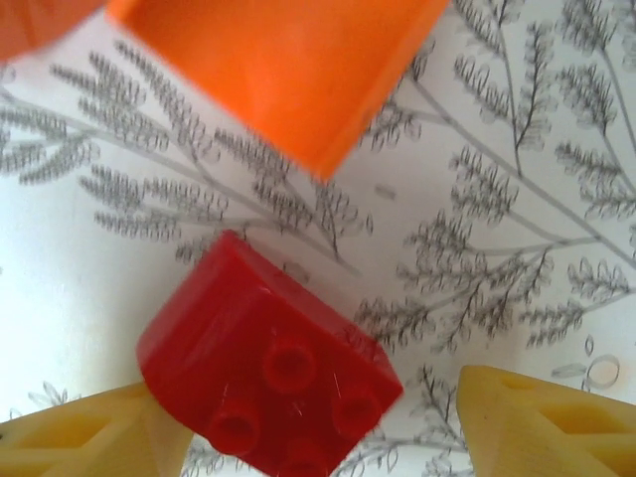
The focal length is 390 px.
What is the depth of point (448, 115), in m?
0.085
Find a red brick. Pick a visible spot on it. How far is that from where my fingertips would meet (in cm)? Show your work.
Where the fingertips would meet: pixel (325, 386), depth ≈ 9.3 cm
Red brick: pixel (268, 373), depth ≈ 6.9 cm
Ahead = object depth - fingertip depth = 6.9 - 9.3 = -2.4 cm
Right of the fingertips ≈ -1.1 cm
Down from the fingertips ≈ -1.1 cm
Total distance = √(ahead² + right² + down²) = √((-2.4)² + (-1.1)² + (-1.1)²) = 2.9 cm
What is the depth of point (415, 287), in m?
0.093
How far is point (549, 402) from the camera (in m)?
0.071
